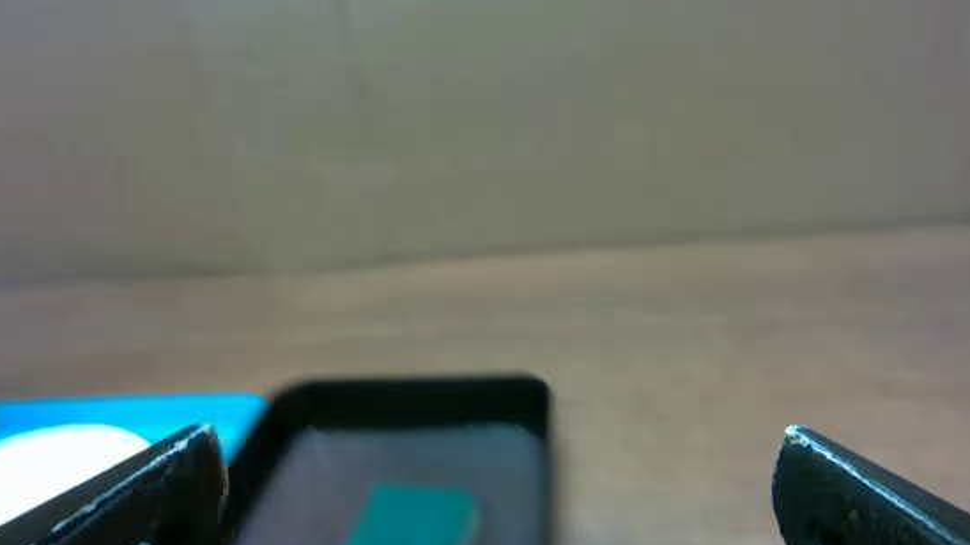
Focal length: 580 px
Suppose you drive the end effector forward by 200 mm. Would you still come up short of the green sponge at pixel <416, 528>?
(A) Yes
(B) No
B
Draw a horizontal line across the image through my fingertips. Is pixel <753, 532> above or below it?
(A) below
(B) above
A
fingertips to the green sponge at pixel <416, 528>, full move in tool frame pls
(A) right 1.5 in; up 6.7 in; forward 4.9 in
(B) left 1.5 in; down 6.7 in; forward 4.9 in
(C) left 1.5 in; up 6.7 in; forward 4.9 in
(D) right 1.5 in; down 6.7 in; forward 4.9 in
B
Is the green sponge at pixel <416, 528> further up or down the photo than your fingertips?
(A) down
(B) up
A
